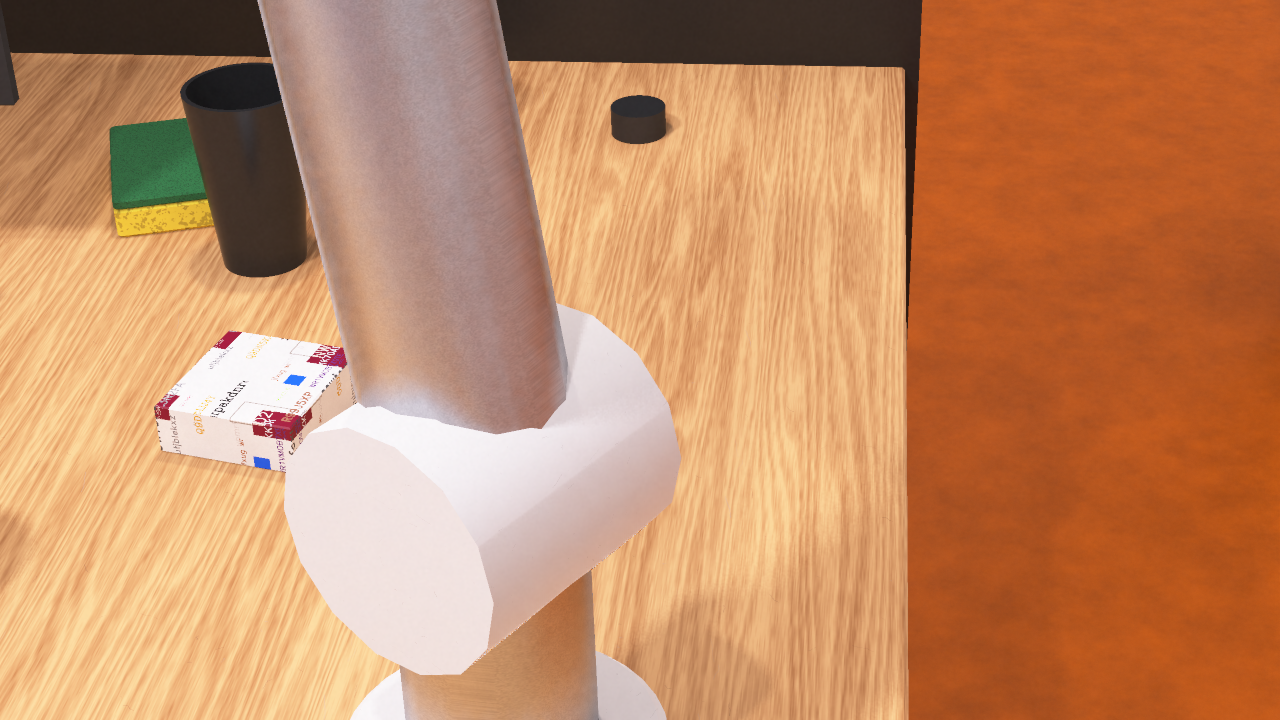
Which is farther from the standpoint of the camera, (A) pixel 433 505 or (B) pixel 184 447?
(B) pixel 184 447

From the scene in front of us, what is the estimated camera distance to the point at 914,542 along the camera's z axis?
2.306 meters

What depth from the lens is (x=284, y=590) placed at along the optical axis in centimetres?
96.9

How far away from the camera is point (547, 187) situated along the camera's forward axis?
4.338ft

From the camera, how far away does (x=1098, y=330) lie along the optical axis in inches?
105.82

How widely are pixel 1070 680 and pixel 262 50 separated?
3.486 ft

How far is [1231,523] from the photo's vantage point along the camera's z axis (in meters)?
2.320

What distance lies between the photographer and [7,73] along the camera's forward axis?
1151 millimetres

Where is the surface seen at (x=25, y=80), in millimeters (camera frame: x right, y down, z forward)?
(-436, -199, 1492)

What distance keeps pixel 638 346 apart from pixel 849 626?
0.267 meters

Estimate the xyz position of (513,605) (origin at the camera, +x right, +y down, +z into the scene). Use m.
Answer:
(-0.043, 0.084, 0.718)

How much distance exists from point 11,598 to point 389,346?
353 mm

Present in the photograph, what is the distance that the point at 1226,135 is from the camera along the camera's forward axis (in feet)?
10.418

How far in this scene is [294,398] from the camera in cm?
106.0

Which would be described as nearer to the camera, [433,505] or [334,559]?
[433,505]

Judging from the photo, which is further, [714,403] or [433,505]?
[714,403]

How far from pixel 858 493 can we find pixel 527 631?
1.002ft
